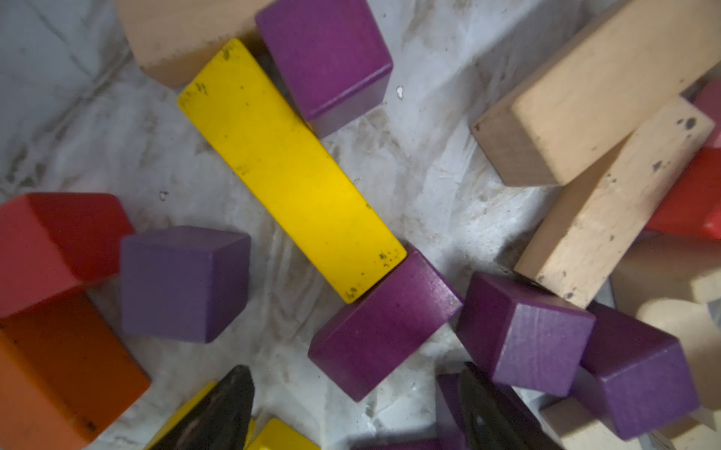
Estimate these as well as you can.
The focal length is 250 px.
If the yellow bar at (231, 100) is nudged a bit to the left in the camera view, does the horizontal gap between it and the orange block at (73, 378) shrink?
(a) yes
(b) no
a
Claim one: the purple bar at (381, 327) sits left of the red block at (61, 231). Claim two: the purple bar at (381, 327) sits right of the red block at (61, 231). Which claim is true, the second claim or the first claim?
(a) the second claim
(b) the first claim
a
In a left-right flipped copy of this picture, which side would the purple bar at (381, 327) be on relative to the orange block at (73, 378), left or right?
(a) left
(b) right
a
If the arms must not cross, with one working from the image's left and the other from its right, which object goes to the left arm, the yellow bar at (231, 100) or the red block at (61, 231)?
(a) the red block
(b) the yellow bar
a
